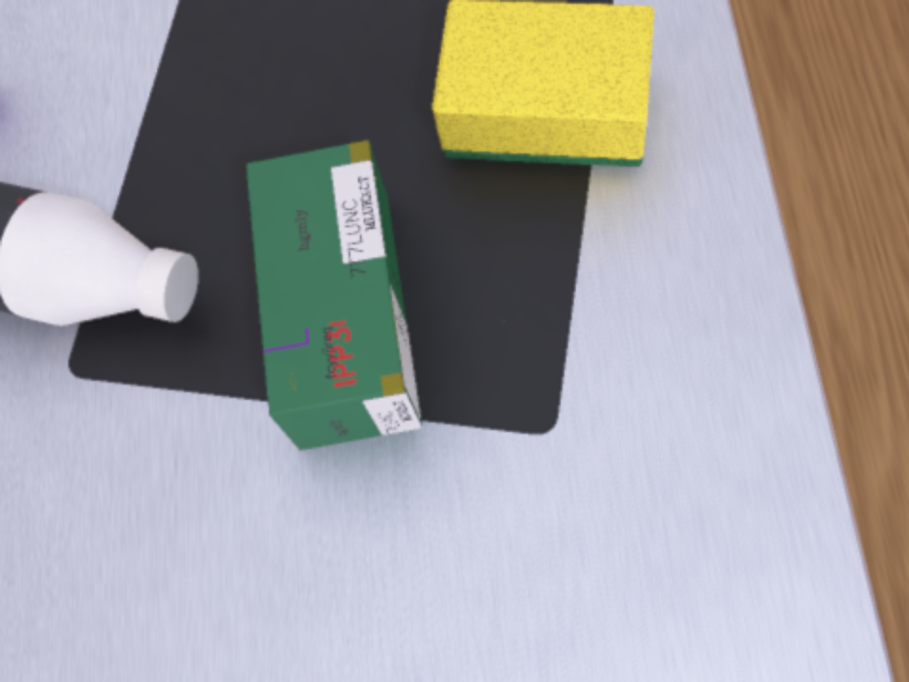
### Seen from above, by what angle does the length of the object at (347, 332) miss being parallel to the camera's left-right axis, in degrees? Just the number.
81

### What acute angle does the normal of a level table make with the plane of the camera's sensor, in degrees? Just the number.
67

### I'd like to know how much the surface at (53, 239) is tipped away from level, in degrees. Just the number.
24

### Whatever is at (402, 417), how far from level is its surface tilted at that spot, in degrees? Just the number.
90

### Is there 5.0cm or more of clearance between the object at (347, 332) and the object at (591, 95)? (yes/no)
no

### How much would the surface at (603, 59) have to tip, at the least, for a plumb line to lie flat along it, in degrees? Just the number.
90

